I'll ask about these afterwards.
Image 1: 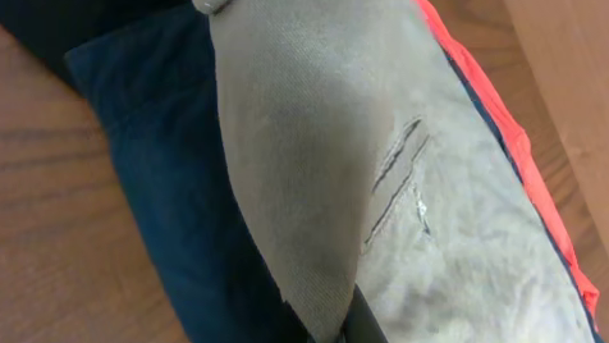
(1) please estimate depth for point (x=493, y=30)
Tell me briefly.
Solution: Point (x=493, y=30) sits 35.6 cm from the camera.
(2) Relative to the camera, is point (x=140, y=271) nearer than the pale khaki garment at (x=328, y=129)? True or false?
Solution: false
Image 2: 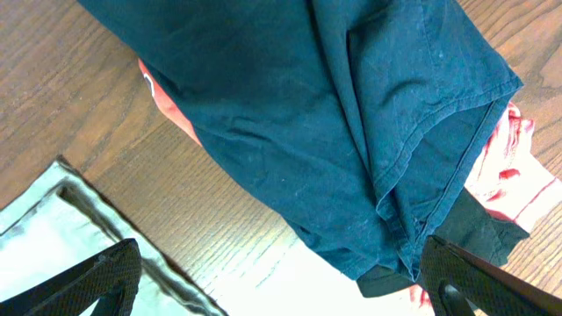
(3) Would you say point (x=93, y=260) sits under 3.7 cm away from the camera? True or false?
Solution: false
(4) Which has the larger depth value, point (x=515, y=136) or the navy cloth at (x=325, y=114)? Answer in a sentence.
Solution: When point (x=515, y=136) and the navy cloth at (x=325, y=114) are compared by camera distance, the farther is point (x=515, y=136).
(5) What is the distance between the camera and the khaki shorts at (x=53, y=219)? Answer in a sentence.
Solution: Looking through the camera, the khaki shorts at (x=53, y=219) are about 23.8 cm away.
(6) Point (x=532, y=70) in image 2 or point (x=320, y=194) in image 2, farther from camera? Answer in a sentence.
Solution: From the camera's viewpoint, the farther of point (x=532, y=70) in image 2 and point (x=320, y=194) in image 2 is point (x=532, y=70) in image 2.
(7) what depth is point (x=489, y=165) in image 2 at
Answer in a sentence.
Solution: The camera sees point (x=489, y=165) in image 2 at a depth of 26.5 cm.
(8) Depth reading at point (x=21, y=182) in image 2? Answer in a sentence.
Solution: The z-distance from the camera to point (x=21, y=182) in image 2 is 23.5 cm.
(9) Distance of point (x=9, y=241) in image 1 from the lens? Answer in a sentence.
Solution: Point (x=9, y=241) in image 1 appears at a camera distance of 19.5 cm.
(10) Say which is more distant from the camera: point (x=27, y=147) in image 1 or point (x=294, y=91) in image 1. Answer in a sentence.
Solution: Between point (x=27, y=147) in image 1 and point (x=294, y=91) in image 1, the more distant from the lens is point (x=27, y=147) in image 1.
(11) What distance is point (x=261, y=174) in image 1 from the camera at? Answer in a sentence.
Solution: The photo places point (x=261, y=174) in image 1 at a depth of 10.1 cm.
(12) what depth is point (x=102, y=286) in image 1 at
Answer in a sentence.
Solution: The photo places point (x=102, y=286) in image 1 at a depth of 20.8 cm.
